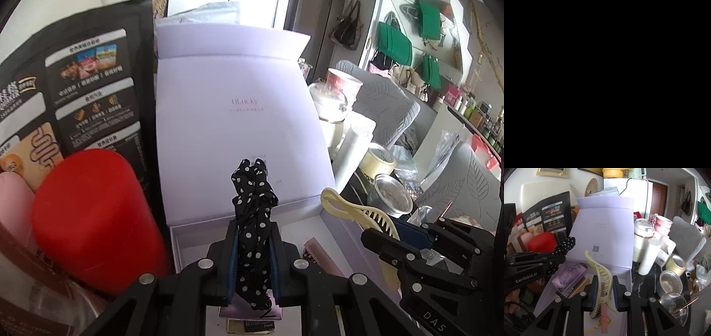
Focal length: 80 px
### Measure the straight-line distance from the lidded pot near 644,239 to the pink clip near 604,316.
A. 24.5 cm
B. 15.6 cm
A

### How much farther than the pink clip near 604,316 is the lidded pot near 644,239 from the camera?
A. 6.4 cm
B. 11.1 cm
B

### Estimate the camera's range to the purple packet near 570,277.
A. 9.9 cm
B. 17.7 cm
B

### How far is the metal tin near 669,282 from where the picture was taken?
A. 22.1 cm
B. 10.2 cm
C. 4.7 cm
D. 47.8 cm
A

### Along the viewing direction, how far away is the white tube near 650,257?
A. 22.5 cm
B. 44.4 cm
A

